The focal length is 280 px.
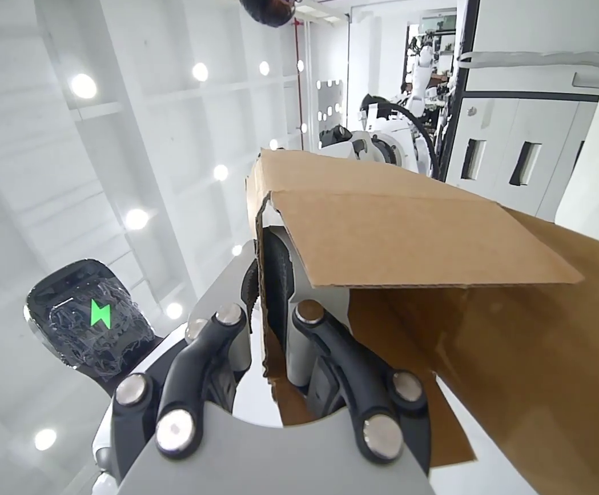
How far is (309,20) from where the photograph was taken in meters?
6.517

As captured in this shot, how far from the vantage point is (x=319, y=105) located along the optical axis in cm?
696.2

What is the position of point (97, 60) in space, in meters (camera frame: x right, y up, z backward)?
(-2.766, 2.554, -3.433)

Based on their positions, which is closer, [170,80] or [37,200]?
[37,200]

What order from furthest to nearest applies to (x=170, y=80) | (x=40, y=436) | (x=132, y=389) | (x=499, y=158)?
(x=170, y=80) → (x=40, y=436) → (x=499, y=158) → (x=132, y=389)

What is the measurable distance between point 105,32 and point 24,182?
7.216 ft

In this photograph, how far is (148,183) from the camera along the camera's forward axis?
13.237 feet

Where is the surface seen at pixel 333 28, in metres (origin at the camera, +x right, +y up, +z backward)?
(0.781, 5.222, -6.383)

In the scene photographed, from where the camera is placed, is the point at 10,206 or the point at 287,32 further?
the point at 287,32

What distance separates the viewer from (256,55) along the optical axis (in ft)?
19.017

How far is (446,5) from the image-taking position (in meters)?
5.283

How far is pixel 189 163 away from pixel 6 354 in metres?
3.508

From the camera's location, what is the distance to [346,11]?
6111mm

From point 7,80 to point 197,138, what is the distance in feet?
8.294

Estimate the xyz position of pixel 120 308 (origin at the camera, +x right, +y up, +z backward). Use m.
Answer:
(-0.325, -0.112, -0.469)

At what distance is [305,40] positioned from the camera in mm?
6652

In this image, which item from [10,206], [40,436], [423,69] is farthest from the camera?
[40,436]

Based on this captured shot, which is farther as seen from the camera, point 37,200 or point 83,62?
point 83,62

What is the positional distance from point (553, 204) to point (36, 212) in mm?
4296

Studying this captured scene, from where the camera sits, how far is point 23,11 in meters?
2.515

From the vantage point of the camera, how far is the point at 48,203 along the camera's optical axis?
2959 mm

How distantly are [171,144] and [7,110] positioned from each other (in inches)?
78.38

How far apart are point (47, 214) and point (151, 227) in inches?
55.58
